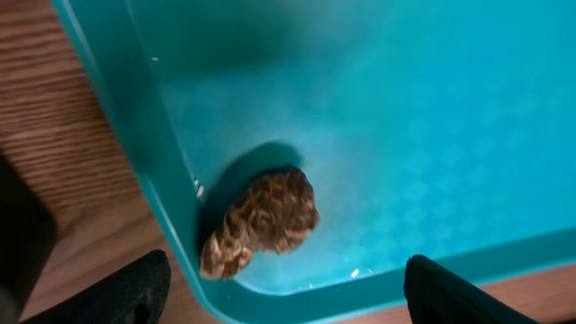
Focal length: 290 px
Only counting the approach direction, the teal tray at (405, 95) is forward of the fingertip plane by 6.2 cm.
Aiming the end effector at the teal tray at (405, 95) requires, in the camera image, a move up.
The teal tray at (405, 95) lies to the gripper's right.
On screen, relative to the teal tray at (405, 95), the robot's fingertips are lower.
